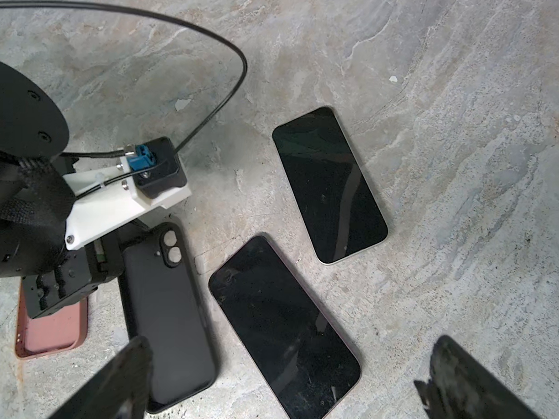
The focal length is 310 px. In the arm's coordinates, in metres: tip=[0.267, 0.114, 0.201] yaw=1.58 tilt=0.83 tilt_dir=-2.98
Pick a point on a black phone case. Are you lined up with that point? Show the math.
Black phone case: pixel (165, 314)
Going straight down, the gripper lands at: (322, 316)
Error right in the image ≈ -0.154 m
Error up in the image ≈ 0.001 m
Image right, in the arm's axes = (cos(yaw), sin(yaw)) = (cos(1.58), sin(1.58)) = (-0.009, 1.000)
Image up, in the arm's axes = (-sin(yaw), cos(yaw)) = (-1.000, -0.009)
Move = error right × image right + error up × image up = -0.154 × (-0.009, 1.000) + 0.001 × (-1.000, -0.009) = (0.000, -0.154) m
Goal = tip + move = (0.267, 0.114) + (0.000, -0.154) = (0.267, -0.040) m
Length of the move = √(0.000² + (-0.154)²) = 0.154 m
Lined up (within 0.02 m)? 0.154 ≥ 0.02, so no
